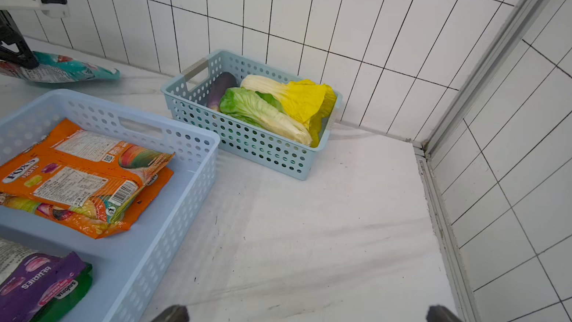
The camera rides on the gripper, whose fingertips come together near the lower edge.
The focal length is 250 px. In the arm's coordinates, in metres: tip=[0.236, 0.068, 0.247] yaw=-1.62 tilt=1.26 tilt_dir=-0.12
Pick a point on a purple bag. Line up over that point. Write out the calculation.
Purple bag: at (14, 278)
Where the gripper would land: below the picture
Offset right in the picture ≈ -0.250 m
Offset up in the picture ≈ 0.070 m
Picture right, in the arm's axes = (cos(yaw), sin(yaw)) = (cos(-1.62), sin(-1.62)) = (-0.049, -0.999)
Picture up, in the arm's axes = (-sin(yaw), cos(yaw)) = (0.999, -0.049)
Move = offset right × picture right + offset up × picture up = -0.250 × (-0.049, -0.999) + 0.070 × (0.999, -0.049) = (0.082, 0.246) m
Goal = tip + move = (0.236, 0.068) + (0.082, 0.246) = (0.318, 0.314) m
Length of the move = √(0.082² + 0.246²) = 0.259 m
Lined up to begin with (within 0.02 m)? 0.259 ≥ 0.02, so no
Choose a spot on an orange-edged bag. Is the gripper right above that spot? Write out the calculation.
Orange-edged bag: at (85, 172)
Where the gripper would land: below the picture
Offset right in the picture ≈ -0.266 m
Offset up in the picture ≈ 0.203 m
Picture right, in the arm's axes = (cos(yaw), sin(yaw)) = (cos(-1.62), sin(-1.62)) = (-0.049, -0.999)
Picture up, in the arm's axes = (-sin(yaw), cos(yaw)) = (0.999, -0.049)
Move = offset right × picture right + offset up × picture up = -0.266 × (-0.049, -0.999) + 0.203 × (0.999, -0.049) = (0.216, 0.256) m
Goal = tip + move = (0.236, 0.068) + (0.216, 0.256) = (0.452, 0.324) m
Length of the move = √(0.216² + 0.256²) = 0.335 m
Lined up (within 0.02 m)? 0.335 ≥ 0.02, so no
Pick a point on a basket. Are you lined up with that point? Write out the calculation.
Basket: at (274, 151)
Where the gripper would land: below the picture
Offset right in the picture ≈ -0.025 m
Offset up in the picture ≈ 0.307 m
Picture right, in the arm's axes = (cos(yaw), sin(yaw)) = (cos(-1.62), sin(-1.62)) = (-0.049, -0.999)
Picture up, in the arm's axes = (-sin(yaw), cos(yaw)) = (0.999, -0.049)
Move = offset right × picture right + offset up × picture up = -0.025 × (-0.049, -0.999) + 0.307 × (0.999, -0.049) = (0.308, 0.010) m
Goal = tip + move = (0.236, 0.068) + (0.308, 0.010) = (0.544, 0.078) m
Length of the move = √(0.308² + 0.010²) = 0.308 m
Lined up (within 0.02 m)? 0.308 ≥ 0.02, so no
